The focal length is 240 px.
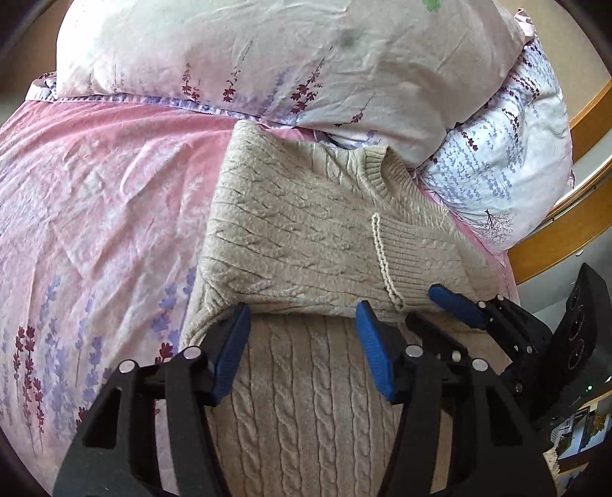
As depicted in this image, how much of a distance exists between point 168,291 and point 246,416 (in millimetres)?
84

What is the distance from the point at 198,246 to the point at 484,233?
1.561ft

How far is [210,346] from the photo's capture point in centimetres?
8.1

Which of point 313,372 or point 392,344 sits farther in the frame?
point 313,372

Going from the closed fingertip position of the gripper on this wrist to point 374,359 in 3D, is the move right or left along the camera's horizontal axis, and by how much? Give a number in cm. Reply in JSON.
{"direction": "right", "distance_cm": 2.7}

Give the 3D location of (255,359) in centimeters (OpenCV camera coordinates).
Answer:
(-2.7, 6.0, 11.7)

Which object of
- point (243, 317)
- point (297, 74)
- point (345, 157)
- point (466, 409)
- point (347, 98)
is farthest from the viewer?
point (345, 157)

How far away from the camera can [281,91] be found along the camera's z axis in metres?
0.168

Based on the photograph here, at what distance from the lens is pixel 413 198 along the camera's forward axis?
0.298m

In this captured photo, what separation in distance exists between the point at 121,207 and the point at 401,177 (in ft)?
0.981

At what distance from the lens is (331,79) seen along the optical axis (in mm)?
158

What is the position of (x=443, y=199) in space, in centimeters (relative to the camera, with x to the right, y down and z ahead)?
(22.6, -8.2, 33.2)

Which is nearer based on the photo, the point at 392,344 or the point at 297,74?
the point at 392,344

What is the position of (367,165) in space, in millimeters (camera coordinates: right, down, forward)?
(67, -91, 236)

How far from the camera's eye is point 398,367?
6.8 cm

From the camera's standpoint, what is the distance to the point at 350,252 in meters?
0.165

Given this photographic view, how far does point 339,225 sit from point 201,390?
0.467ft

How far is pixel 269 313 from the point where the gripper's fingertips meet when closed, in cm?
2.1

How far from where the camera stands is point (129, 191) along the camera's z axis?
12.8cm

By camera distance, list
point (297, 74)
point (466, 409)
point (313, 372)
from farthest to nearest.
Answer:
point (297, 74), point (313, 372), point (466, 409)

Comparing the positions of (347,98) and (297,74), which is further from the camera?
(347,98)

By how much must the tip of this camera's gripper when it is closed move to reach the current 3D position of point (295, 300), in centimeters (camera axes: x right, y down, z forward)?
(-0.5, -0.6, 0.2)

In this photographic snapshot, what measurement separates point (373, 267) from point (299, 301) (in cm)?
6.6

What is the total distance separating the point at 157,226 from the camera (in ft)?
0.430

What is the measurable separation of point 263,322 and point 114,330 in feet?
0.292

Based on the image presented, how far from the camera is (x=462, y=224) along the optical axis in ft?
1.181

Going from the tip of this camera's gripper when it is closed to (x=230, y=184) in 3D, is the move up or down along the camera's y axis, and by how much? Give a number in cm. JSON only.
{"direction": "up", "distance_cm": 7.7}
